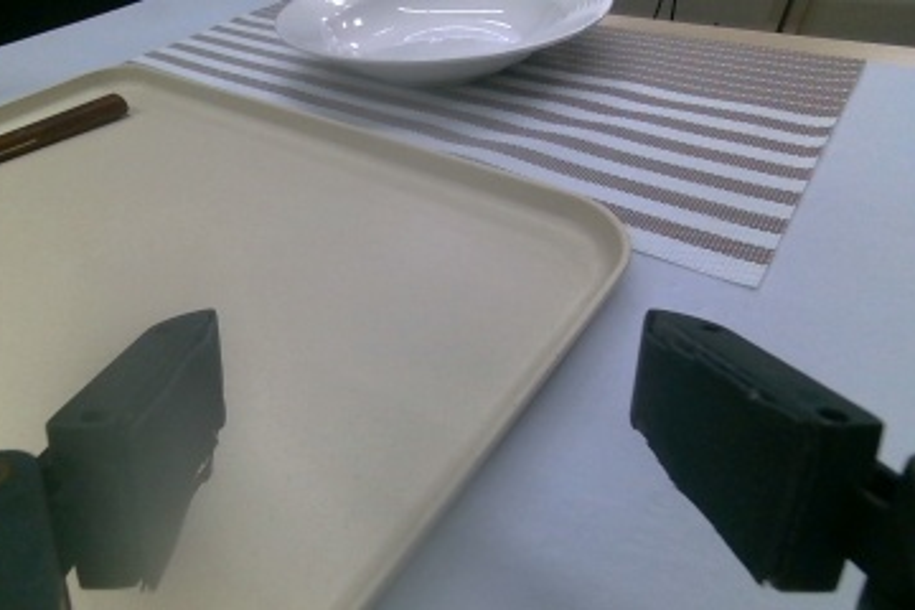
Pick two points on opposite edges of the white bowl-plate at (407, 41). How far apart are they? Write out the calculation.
Physical size ≈ 15.3 cm
Opposite edges: (285, 41), (557, 41)
Size in pixels = 557 - 285 = 272 px
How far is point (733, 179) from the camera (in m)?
0.234
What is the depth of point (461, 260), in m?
0.208
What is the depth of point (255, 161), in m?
0.281
